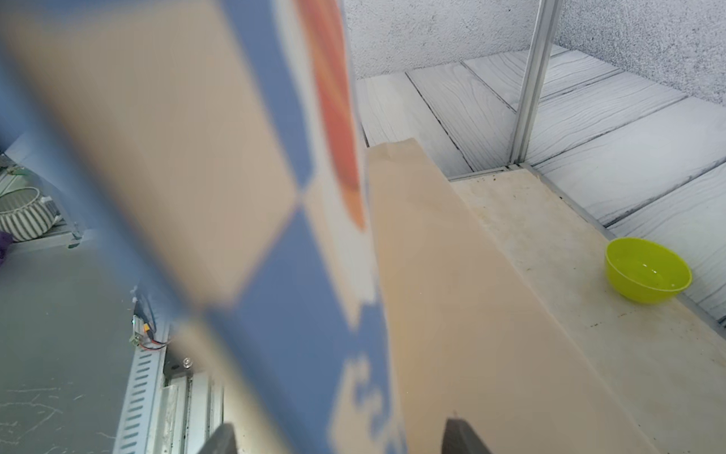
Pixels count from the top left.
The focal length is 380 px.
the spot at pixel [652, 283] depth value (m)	0.614
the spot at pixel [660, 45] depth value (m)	0.611
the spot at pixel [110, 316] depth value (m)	0.595
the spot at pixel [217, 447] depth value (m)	0.082
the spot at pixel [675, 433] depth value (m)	0.463
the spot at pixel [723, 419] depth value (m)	0.474
